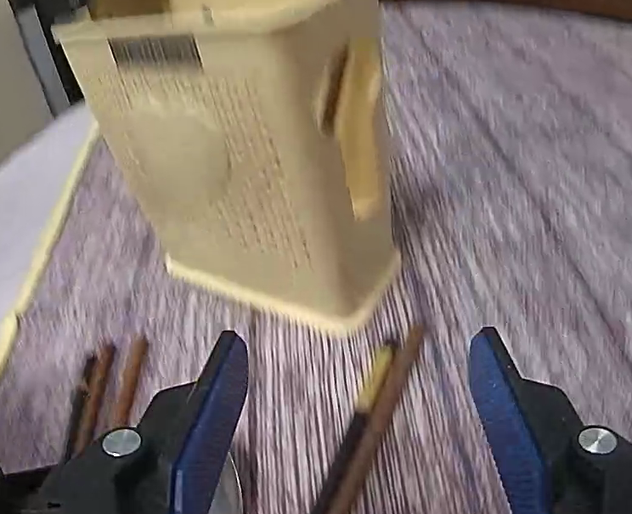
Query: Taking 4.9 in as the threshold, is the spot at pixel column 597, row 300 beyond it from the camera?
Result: yes
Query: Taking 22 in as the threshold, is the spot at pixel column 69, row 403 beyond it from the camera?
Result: no
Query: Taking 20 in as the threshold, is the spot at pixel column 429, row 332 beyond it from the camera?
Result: no
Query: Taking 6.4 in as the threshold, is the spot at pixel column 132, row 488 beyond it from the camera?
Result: no
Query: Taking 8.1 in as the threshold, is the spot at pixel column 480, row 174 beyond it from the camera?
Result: yes
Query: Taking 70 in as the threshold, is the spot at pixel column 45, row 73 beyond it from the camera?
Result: no
